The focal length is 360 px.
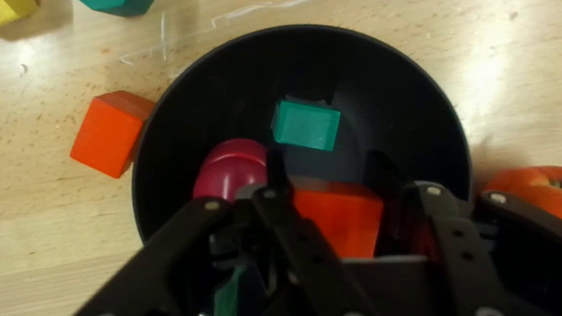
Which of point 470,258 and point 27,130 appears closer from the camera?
point 470,258

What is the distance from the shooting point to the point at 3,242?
0.258 m

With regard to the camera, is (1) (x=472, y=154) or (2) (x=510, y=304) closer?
(2) (x=510, y=304)

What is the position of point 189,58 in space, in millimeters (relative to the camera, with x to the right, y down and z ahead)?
(-57, -62, 227)

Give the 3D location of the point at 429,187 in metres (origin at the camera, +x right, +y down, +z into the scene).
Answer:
(0.053, 0.010, 0.130)

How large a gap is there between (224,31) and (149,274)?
17.3 centimetres

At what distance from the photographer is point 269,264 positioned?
0.109 m

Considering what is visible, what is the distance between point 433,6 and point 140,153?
190 mm

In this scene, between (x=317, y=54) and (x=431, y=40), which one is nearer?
(x=317, y=54)

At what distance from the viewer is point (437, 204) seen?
11.9cm

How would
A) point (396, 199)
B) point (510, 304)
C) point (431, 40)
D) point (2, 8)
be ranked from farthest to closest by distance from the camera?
point (431, 40)
point (2, 8)
point (396, 199)
point (510, 304)

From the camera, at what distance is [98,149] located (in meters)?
0.193

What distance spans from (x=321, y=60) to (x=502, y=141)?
14.1 centimetres

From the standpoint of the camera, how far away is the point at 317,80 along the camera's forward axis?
0.734 ft

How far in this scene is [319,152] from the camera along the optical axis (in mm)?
244

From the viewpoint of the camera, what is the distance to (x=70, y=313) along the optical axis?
277 millimetres

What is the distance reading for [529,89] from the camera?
0.239m

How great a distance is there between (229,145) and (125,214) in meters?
0.105

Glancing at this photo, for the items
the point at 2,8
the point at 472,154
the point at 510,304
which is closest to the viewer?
the point at 510,304

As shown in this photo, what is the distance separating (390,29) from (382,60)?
0.059m

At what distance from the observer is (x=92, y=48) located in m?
0.223

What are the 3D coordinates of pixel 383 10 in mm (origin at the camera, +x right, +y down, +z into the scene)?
(62, -90, 224)

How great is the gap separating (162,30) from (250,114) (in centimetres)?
7.3
